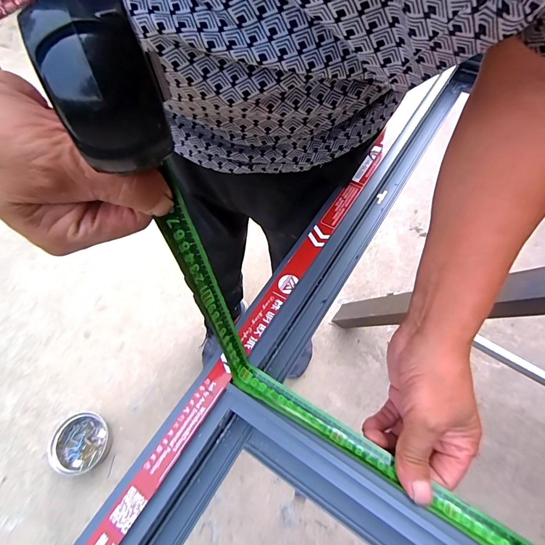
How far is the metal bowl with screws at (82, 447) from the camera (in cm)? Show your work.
Edge pixels: (78, 412), (78, 475)
Real size ≈ 18.6 cm
Size in pixels = 475 − 412 = 63 px
Focal length ≈ 340 px
Depth = focal length × real size / size in pixels = 340 × 18.6 / 63 = 100.4 cm
